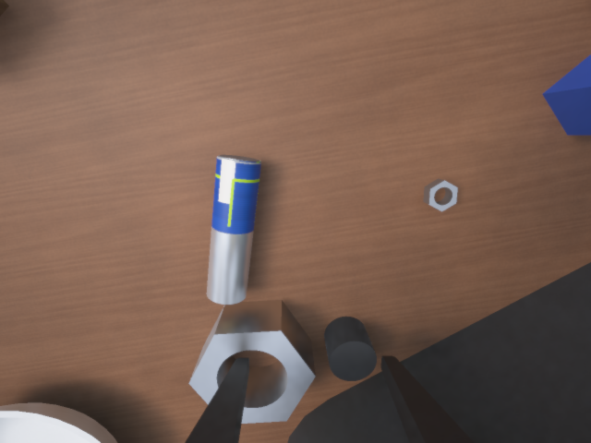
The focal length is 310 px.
camera-to-cap near (349, 349) distance: 11.2 centimeters
camera-to-nut near (264, 381) distance: 12.4 centimeters
camera-to-battery near (232, 228) distance: 10.0 centimeters
